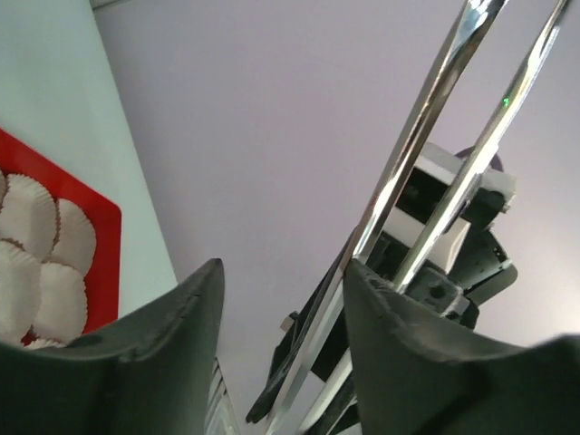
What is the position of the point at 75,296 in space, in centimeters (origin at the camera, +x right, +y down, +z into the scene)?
(-24.3, 9.0, 43.6)

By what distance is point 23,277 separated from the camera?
0.374 meters

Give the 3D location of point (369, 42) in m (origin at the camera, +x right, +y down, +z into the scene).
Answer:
(0.135, -0.299, 0.664)

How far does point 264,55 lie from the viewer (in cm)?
68.2

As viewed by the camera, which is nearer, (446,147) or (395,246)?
(395,246)

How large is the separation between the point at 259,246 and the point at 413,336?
0.692 meters

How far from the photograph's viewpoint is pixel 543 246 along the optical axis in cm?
69.1

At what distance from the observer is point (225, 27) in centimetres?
67.7

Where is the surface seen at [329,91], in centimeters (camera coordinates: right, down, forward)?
(6.9, -22.3, 68.7)

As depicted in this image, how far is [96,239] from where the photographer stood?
0.492m

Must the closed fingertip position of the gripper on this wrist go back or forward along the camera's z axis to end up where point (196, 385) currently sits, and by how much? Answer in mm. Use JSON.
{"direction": "back", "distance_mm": 52}

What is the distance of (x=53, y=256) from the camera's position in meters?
0.424

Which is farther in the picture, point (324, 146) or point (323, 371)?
point (324, 146)

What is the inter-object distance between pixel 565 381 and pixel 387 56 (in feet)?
2.332

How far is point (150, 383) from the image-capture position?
6.5cm

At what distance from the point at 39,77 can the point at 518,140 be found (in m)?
0.728

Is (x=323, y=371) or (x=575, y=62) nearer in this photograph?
(x=323, y=371)

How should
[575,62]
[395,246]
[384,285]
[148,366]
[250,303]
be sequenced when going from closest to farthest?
[148,366]
[384,285]
[395,246]
[575,62]
[250,303]

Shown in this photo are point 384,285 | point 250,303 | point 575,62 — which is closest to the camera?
point 384,285

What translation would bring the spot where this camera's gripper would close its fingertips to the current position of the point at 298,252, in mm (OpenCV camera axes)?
(20, 50, 609)

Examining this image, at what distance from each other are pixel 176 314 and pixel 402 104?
0.671 m

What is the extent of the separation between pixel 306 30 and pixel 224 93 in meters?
0.181

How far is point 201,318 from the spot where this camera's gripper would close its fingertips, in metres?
0.051

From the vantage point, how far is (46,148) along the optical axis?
0.477 metres

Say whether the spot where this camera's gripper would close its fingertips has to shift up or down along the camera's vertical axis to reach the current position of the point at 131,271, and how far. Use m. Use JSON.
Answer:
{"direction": "down", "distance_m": 0.065}

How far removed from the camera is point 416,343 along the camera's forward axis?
7.0cm

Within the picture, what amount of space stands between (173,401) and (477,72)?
708mm
